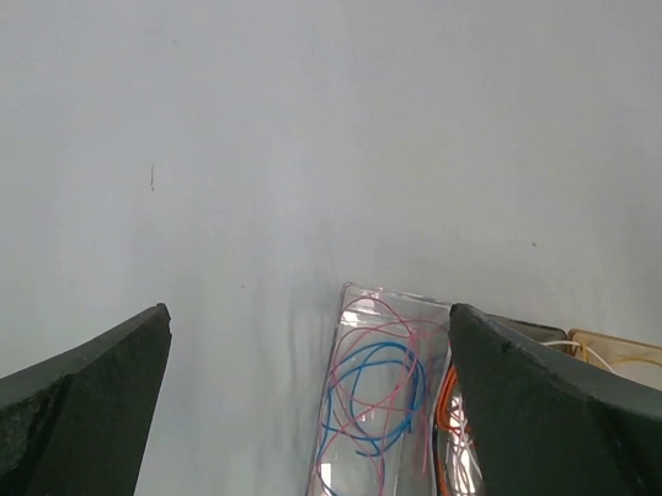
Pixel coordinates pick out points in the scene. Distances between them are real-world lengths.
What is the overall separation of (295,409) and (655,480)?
12.23 inches

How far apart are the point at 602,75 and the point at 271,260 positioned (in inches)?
15.31

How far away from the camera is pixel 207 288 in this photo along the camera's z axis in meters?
0.374

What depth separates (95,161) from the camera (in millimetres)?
399

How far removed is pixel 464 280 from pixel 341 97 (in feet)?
0.657

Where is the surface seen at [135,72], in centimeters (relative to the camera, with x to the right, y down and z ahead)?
(-17.9, -16.1, 43.4)

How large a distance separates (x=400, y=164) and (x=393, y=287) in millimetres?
114

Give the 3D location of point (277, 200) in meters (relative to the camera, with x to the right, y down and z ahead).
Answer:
(-0.046, -0.041, 0.407)

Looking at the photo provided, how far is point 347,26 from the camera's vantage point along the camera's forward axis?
0.479 meters

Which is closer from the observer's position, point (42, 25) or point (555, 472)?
point (555, 472)

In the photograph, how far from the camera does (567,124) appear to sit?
0.471 metres

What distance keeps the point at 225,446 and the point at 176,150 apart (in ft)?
0.804

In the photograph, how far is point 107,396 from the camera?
3.99 inches

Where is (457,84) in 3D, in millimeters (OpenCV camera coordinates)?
(121, -158, 471)

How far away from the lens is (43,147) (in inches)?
15.67

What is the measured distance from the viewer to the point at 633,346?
399mm

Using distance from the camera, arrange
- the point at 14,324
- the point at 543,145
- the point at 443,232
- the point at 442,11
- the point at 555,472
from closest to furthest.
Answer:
the point at 555,472 < the point at 14,324 < the point at 443,232 < the point at 543,145 < the point at 442,11

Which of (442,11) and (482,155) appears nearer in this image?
(482,155)

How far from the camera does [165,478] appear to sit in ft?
1.066

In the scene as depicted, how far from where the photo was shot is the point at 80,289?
0.361 m

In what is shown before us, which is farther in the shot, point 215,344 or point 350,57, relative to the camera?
point 350,57

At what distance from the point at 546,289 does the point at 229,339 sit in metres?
0.267

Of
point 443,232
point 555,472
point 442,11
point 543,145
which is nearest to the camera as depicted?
point 555,472
